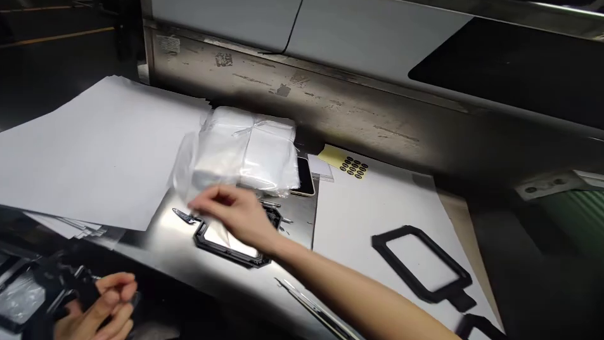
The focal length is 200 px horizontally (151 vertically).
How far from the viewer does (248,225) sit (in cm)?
19.8

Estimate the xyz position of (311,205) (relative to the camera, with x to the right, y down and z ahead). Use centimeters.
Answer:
(1.5, 10.4, 50.9)

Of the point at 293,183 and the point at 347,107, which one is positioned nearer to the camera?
the point at 293,183

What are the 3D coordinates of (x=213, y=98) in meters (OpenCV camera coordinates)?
(-0.253, -0.296, 0.565)

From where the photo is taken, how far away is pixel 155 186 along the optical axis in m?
0.297

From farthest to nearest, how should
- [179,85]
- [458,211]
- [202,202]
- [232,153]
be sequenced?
[458,211] > [179,85] > [232,153] > [202,202]

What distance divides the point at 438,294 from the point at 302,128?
52.3 cm

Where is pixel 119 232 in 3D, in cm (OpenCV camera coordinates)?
(-29.4, 15.0, 26.4)

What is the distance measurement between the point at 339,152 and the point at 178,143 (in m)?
0.479

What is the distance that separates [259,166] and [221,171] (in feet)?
0.266

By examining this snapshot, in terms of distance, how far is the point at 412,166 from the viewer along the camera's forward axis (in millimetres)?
765

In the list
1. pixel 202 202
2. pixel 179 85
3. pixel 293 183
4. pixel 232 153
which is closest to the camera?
pixel 202 202

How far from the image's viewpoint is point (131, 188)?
27.6cm

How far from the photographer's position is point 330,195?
1.848ft

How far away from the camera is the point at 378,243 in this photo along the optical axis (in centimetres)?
52.2

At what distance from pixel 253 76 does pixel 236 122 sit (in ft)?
0.574

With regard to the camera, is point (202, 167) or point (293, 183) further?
point (293, 183)

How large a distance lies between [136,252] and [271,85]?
0.580m

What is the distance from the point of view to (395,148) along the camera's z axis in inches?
27.73

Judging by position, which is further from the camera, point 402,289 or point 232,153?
point 402,289

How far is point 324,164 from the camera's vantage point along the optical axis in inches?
25.05

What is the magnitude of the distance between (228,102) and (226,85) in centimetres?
6.6

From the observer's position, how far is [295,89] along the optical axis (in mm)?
538
